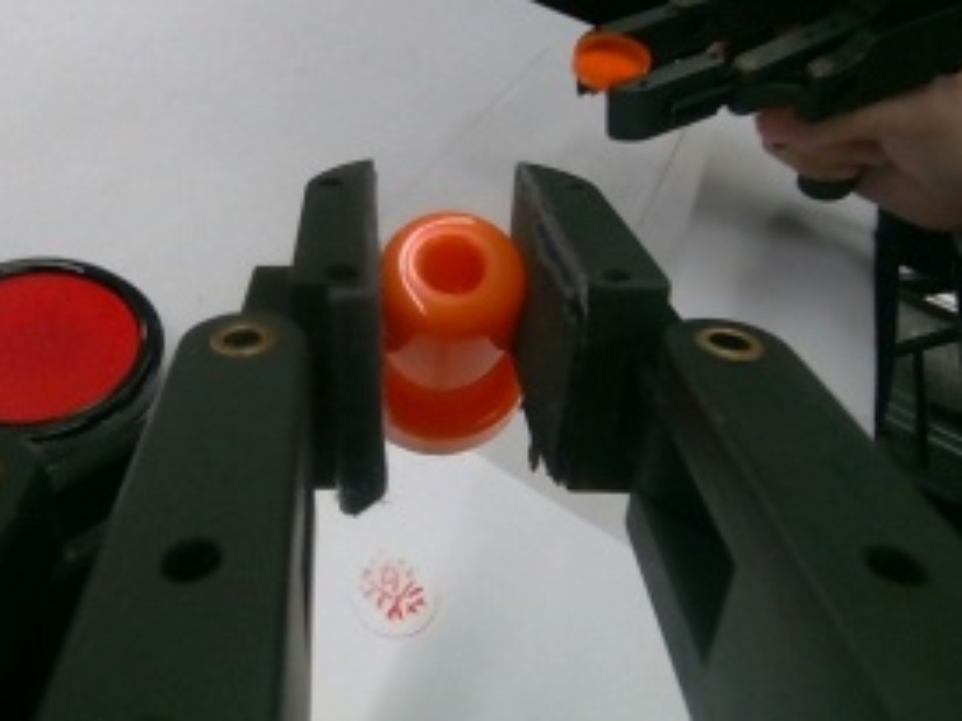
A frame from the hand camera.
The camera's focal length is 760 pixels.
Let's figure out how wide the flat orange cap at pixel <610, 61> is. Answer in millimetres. ~25 mm
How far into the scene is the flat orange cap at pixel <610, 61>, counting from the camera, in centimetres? ~27.3 cm
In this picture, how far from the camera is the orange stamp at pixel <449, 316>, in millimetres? ~95 mm
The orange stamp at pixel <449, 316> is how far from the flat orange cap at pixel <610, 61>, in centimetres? ~21.1 cm
